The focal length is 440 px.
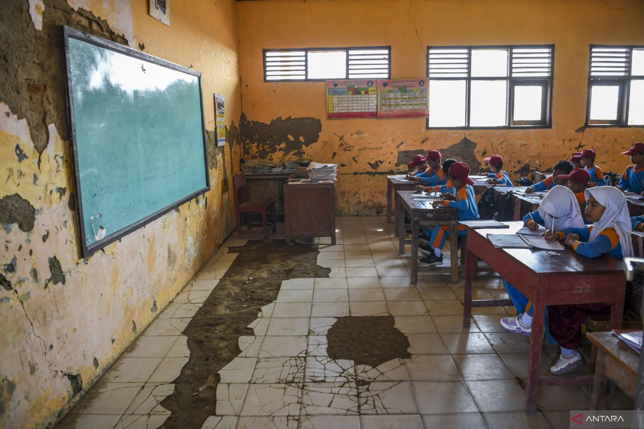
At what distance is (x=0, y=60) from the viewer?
202 centimetres

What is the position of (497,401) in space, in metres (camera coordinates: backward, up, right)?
(-2.51, -1.08, 1.01)

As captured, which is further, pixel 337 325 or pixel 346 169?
pixel 346 169

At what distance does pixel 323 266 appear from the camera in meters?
5.08

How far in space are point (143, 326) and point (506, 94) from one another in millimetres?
6924

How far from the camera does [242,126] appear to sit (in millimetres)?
7750

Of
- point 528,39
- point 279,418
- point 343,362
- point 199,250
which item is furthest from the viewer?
point 528,39

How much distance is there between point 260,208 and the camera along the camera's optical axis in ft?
20.5

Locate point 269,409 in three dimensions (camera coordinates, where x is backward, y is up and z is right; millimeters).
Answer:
(-2486, -1108, -297)

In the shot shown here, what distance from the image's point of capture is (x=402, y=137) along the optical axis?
25.5 feet

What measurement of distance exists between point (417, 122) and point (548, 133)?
2288 millimetres

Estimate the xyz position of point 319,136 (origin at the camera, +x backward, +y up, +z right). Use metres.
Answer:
(-7.80, 1.39, -0.05)

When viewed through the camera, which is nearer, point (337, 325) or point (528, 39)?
point (337, 325)

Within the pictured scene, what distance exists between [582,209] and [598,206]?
2177mm

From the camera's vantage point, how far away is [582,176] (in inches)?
165

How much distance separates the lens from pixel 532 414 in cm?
239

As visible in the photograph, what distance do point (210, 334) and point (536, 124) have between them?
684cm

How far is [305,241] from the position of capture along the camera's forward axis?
6.25 meters

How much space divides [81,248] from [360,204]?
5.82 m

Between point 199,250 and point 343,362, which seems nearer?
point 343,362

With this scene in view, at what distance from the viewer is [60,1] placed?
246 centimetres

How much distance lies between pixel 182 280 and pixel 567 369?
11.2ft

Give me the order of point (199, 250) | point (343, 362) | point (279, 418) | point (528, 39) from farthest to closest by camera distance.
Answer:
1. point (528, 39)
2. point (199, 250)
3. point (343, 362)
4. point (279, 418)
